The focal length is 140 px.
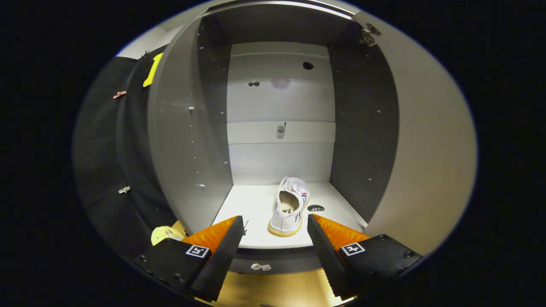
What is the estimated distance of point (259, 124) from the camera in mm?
421

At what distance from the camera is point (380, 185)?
213 mm

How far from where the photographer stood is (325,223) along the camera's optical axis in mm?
118

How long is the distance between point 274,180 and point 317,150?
7.27 inches

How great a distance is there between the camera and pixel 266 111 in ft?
1.353

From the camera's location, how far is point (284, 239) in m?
0.225

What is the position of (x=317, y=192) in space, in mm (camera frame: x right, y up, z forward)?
(126, -119, 403)

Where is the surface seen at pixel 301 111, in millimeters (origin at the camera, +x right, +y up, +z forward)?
(80, 171, 413)

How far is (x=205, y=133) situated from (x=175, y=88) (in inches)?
5.46

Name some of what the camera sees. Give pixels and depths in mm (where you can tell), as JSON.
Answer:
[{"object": "floor", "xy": [277, 290]}, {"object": "single white shoe", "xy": [290, 207]}, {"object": "shoe cabinet", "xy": [192, 140], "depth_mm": 215}]

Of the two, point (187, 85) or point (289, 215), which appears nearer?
point (187, 85)

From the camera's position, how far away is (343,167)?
14.91 inches

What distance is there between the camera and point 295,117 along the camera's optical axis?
418mm

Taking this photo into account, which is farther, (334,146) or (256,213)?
(334,146)

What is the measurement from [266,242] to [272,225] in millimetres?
42

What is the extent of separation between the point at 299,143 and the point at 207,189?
308 millimetres

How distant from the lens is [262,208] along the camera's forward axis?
0.334m
